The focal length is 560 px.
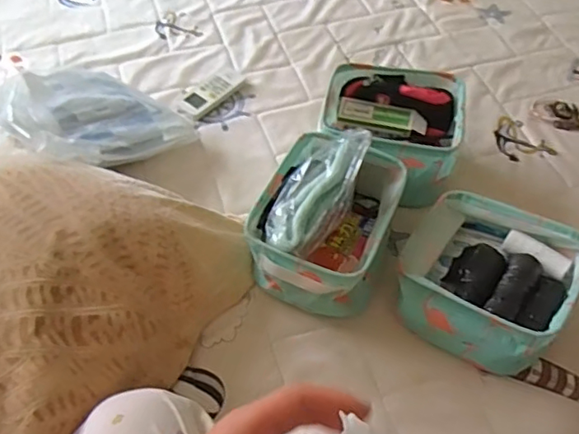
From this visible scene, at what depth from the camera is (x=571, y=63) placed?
1.048 metres

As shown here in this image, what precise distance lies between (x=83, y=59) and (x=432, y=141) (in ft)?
2.219

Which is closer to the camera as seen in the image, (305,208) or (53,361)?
(53,361)

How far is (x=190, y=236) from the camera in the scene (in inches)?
28.24

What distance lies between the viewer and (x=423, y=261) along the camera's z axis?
716 millimetres

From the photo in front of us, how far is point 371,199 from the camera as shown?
0.818 metres

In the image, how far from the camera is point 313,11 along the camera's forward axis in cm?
114.8

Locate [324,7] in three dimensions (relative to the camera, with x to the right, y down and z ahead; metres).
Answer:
(0.071, -0.432, 1.159)

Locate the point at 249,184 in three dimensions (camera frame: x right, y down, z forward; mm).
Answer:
(-62, -51, 891)

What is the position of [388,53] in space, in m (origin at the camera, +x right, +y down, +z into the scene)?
(0.188, -0.311, 1.069)

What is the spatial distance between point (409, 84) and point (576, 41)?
465 mm

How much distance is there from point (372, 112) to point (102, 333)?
0.508 meters

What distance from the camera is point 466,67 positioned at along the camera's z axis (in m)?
1.049

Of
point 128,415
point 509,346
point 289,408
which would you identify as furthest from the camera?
point 509,346

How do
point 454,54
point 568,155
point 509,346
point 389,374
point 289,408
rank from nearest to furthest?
point 289,408 → point 509,346 → point 389,374 → point 568,155 → point 454,54

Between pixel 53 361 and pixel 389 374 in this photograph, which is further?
pixel 389 374

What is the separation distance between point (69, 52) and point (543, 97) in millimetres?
886

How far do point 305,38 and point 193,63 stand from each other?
226 mm

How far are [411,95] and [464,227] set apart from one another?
0.699ft

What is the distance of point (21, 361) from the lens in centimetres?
56.0

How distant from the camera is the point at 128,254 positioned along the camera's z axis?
2.184 feet

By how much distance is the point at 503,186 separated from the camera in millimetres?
863
